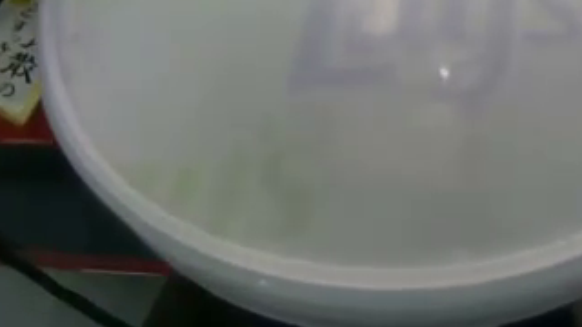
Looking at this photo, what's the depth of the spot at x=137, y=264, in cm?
104.7 centimeters

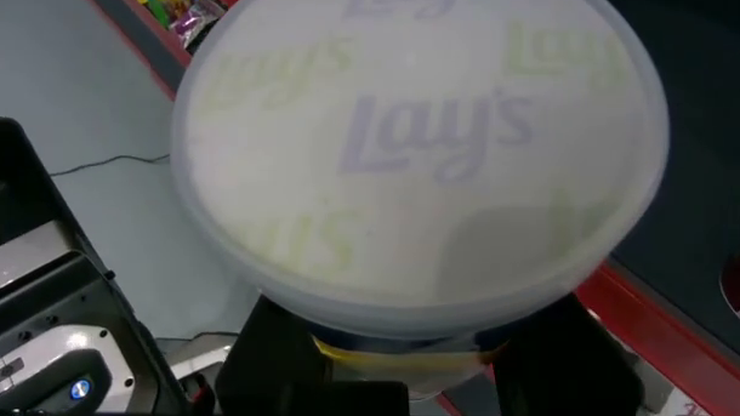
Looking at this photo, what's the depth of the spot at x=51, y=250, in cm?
44.1 centimeters

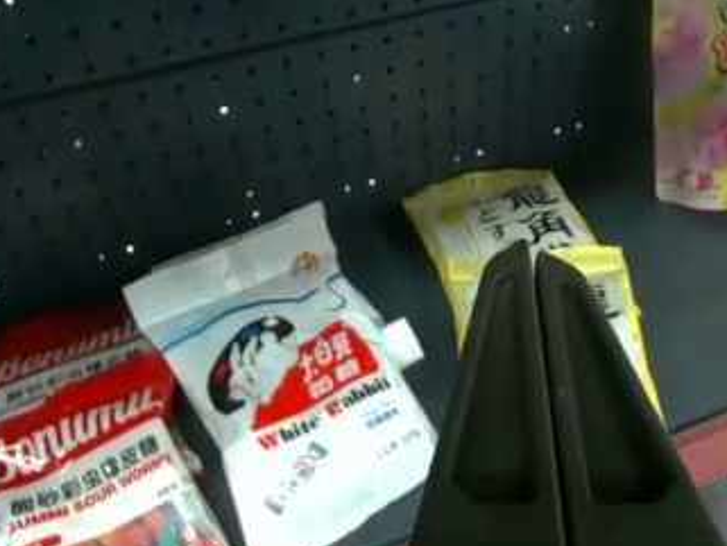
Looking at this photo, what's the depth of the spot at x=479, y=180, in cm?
64.1 centimeters

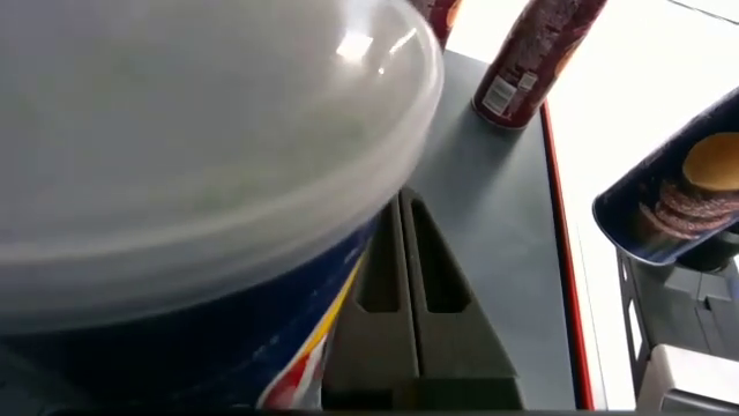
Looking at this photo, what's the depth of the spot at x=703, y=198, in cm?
23.5 centimeters

